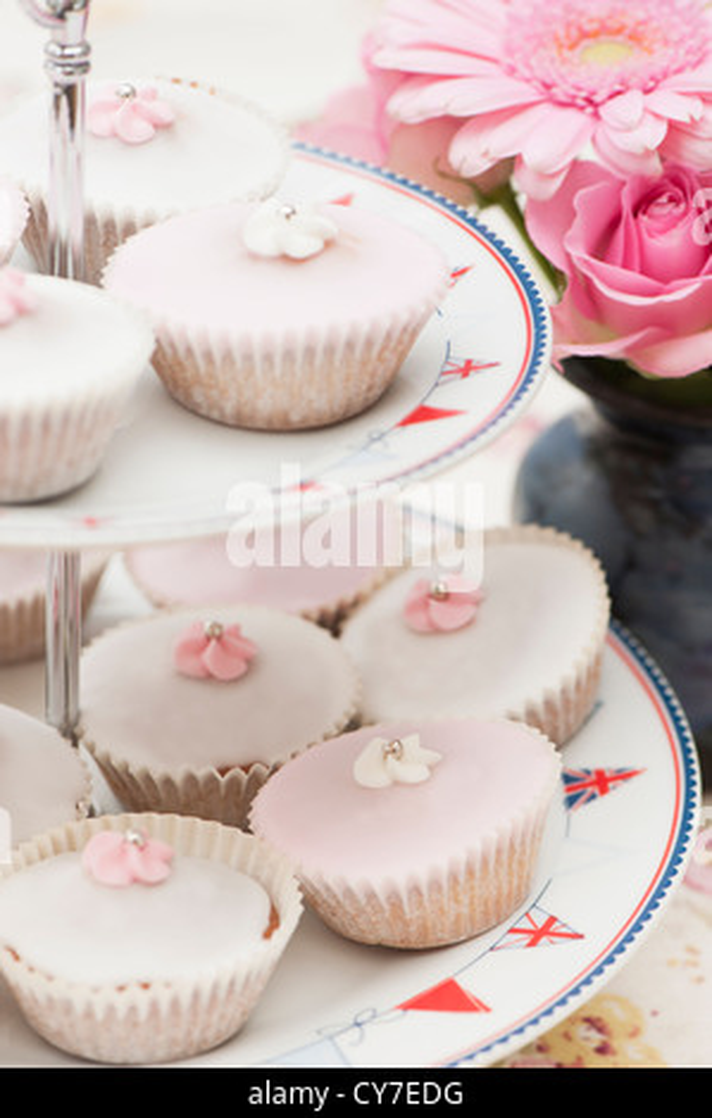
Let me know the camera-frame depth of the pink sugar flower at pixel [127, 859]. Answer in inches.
26.0
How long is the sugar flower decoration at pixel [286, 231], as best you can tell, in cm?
2.0
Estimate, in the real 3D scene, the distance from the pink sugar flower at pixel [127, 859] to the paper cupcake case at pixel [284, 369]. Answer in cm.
11.0
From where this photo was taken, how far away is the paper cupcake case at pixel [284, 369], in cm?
65.4
